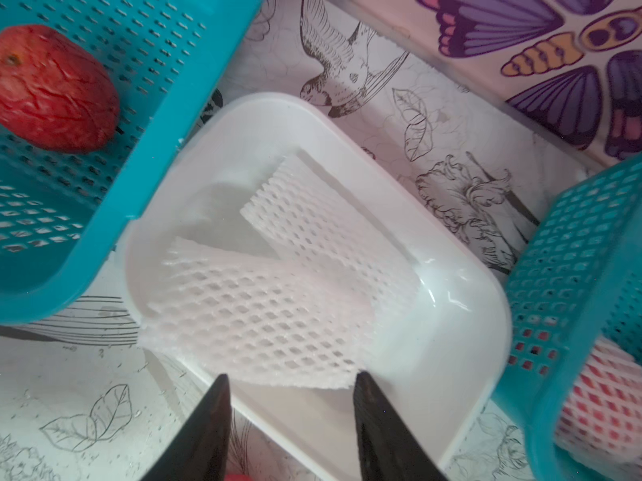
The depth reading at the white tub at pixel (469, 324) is 21 cm.
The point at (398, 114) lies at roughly 26 cm from the camera.
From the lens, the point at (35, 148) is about 19 cm away.
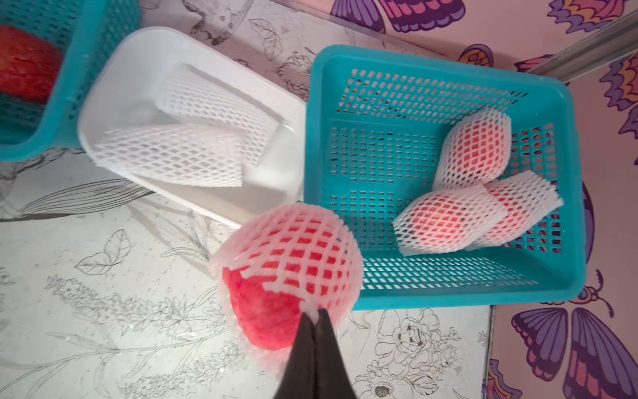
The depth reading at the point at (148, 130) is 24 cm.
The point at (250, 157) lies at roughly 30 cm from the camera.
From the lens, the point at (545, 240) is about 31 cm away.
